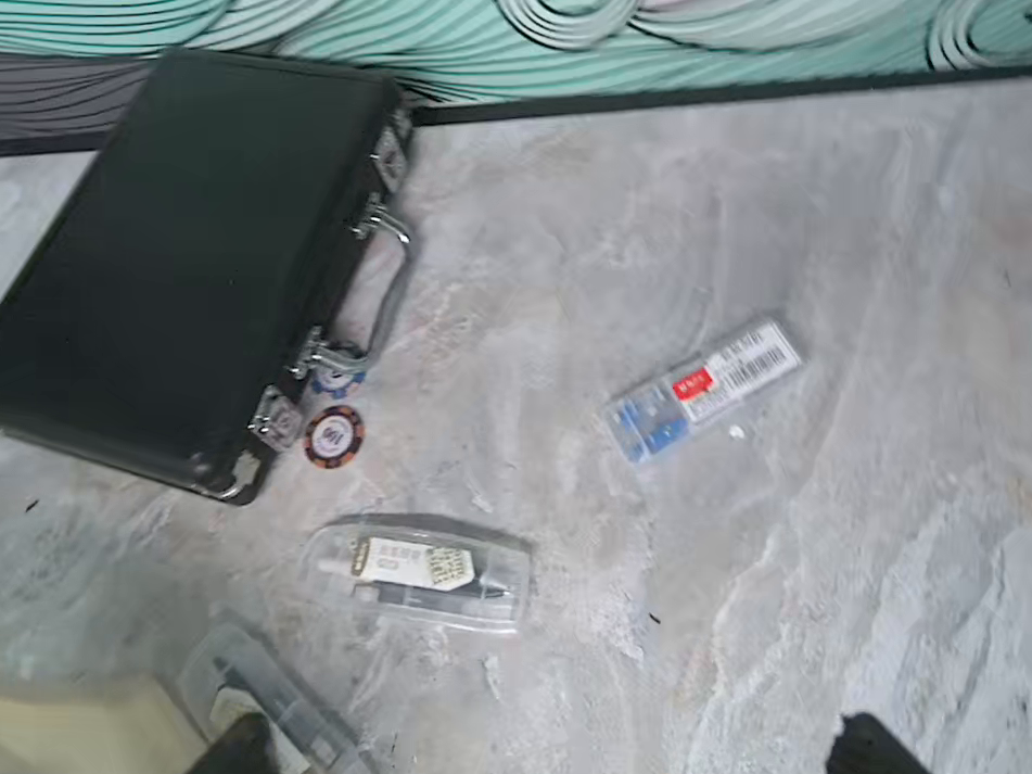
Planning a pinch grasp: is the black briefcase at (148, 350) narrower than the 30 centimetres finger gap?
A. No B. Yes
B. Yes

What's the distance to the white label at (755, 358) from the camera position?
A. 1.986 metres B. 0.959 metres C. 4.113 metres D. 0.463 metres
D. 0.463 metres

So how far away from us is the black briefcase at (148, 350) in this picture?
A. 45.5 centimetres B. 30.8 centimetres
A. 45.5 centimetres

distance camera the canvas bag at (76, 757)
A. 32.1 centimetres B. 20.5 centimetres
A. 32.1 centimetres

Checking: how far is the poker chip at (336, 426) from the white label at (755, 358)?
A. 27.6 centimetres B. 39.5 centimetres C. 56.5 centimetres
A. 27.6 centimetres

